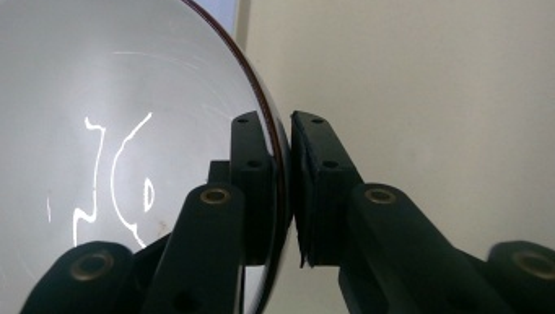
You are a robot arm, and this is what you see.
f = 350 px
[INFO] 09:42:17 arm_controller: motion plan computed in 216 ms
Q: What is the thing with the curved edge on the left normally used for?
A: It is normally used for holding or serving food.
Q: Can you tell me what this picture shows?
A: Two black gripper fingers are at the rim of a shiny whitish-grey dish, with a plain cream surface on the right.
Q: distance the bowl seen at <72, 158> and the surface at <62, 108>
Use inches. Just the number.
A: 0.9
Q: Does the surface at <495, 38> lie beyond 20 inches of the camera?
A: No.
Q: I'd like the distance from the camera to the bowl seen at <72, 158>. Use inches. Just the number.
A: 6.2
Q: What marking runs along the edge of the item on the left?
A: A dark brown band
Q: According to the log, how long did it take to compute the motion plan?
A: It took 216 ms to compute the motion plan.
